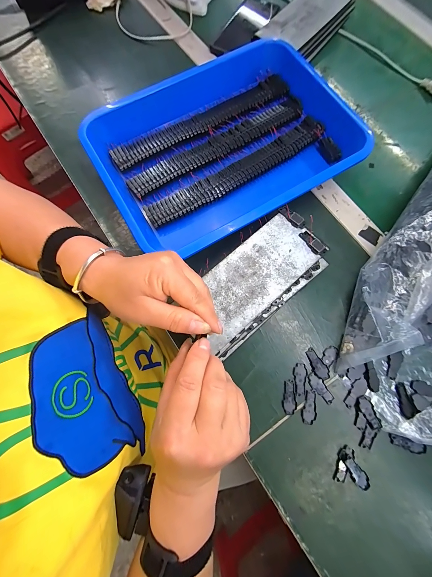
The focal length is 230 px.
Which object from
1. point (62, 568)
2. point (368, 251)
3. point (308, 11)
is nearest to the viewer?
point (62, 568)

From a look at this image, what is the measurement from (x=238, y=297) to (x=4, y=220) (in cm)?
26.0

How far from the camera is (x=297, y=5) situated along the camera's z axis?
0.410 m

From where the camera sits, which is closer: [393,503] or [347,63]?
[393,503]

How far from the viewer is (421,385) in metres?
0.291

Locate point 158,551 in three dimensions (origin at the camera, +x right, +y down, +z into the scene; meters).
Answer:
(-0.048, 0.217, 0.192)

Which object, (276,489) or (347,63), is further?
(347,63)

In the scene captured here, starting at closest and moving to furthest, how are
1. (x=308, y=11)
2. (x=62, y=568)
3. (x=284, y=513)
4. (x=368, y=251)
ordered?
(x=62, y=568), (x=284, y=513), (x=368, y=251), (x=308, y=11)

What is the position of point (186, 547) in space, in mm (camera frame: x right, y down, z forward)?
(-25, 214, 193)

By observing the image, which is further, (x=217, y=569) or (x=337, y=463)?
(x=217, y=569)

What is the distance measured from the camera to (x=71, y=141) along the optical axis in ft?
1.246

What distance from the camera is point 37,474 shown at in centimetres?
16.9

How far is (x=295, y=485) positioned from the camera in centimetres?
27.0

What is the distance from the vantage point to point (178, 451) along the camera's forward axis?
0.510 feet

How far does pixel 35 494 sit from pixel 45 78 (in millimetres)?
598

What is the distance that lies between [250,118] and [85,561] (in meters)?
0.541

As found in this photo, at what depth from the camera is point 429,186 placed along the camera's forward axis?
0.309m

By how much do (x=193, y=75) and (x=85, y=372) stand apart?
441 mm

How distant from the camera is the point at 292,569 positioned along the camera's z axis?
0.613 metres

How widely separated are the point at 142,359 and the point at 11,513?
0.565ft

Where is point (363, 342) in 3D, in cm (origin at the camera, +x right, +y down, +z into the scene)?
(17.6, 6.5, 27.8)

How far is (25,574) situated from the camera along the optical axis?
0.141 meters

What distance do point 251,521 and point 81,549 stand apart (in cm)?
91.0
